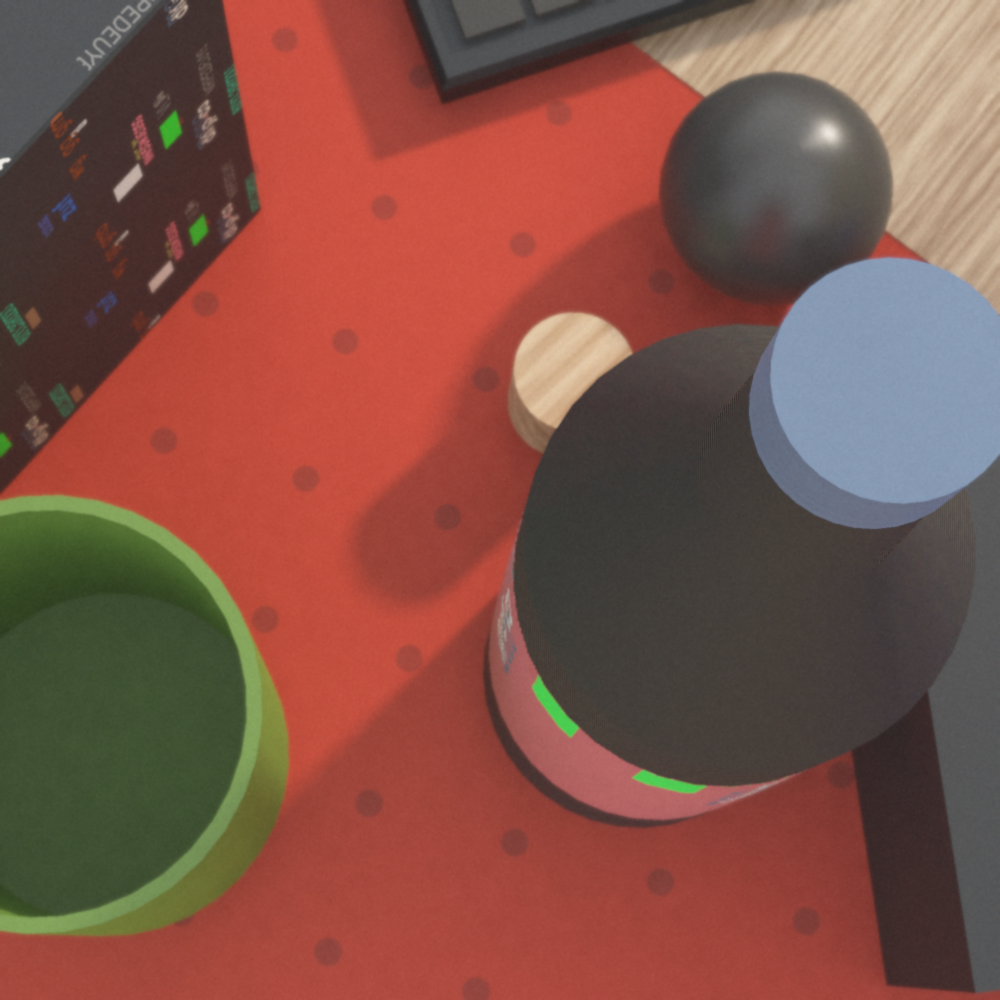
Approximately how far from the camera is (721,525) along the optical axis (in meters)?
0.33

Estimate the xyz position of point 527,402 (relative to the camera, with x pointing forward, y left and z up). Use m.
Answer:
(0.550, -0.007, 0.023)

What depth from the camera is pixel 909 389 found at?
0.28 meters

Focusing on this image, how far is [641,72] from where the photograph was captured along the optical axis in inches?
23.60

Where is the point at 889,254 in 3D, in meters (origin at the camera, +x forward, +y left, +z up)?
(0.593, -0.100, 0.063)

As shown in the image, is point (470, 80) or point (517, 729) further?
point (470, 80)

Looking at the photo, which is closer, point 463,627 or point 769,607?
point 769,607

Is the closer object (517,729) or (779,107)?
(517,729)

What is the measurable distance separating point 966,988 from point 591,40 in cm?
25.3

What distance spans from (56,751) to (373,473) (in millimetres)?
103

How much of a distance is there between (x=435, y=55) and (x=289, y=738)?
17.5 cm

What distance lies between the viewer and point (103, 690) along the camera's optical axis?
0.56m

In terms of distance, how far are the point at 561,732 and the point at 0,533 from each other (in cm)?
12.3

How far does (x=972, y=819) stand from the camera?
1.572ft

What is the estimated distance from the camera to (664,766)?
399mm

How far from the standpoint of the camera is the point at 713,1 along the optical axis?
23.25 inches

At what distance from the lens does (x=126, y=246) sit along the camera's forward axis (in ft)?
1.69
